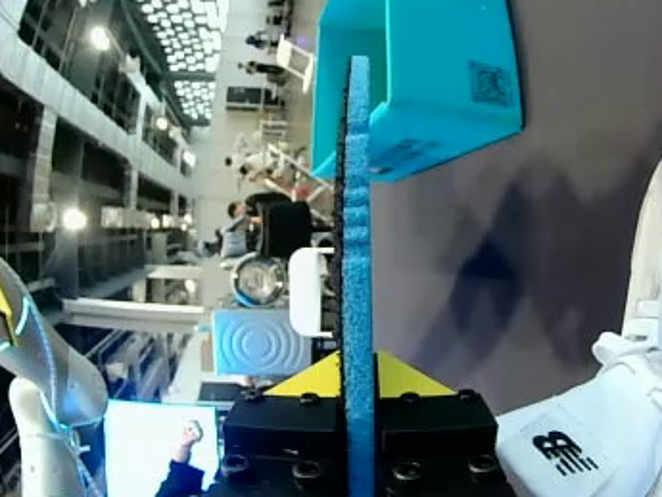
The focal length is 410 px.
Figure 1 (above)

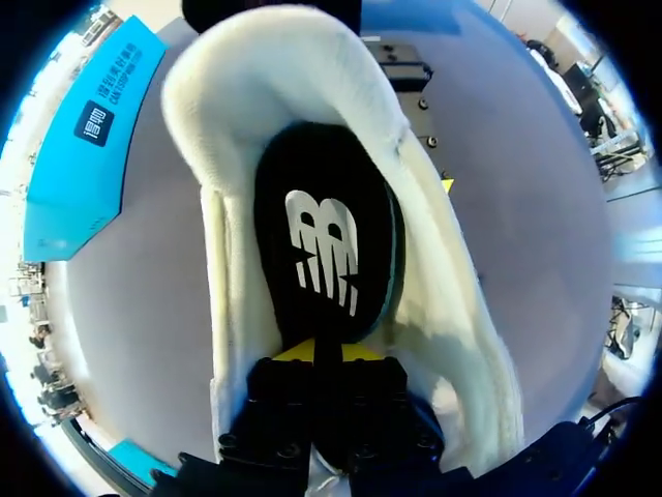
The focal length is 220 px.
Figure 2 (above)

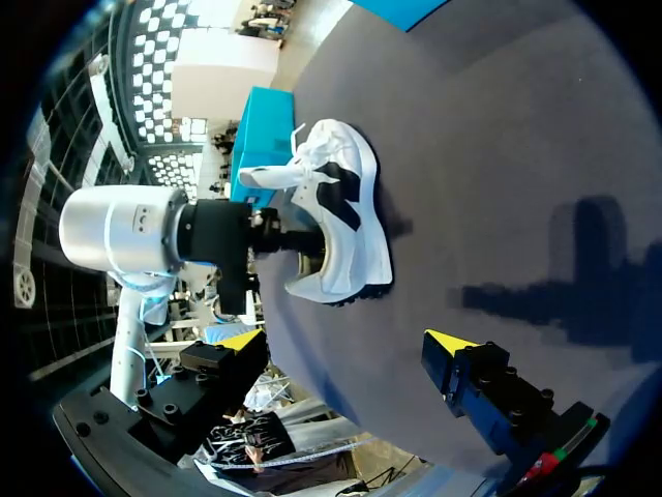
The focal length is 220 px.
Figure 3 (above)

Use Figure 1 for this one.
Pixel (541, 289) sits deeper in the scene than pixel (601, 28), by 98 mm.
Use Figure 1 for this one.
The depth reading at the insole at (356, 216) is 96 mm.
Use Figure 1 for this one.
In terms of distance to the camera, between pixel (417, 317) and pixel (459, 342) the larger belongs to pixel (417, 317).
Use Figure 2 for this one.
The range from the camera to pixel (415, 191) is 50 mm.
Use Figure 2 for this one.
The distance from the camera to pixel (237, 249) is 61 mm.
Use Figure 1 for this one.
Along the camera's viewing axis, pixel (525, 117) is 338 mm out.
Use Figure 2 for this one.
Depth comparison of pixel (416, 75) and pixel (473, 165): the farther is pixel (473, 165).
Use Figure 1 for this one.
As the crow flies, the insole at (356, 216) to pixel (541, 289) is 295 mm.
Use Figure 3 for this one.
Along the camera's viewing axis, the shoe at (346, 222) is 254 mm out.
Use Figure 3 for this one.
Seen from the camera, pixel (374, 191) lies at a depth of 292 mm.
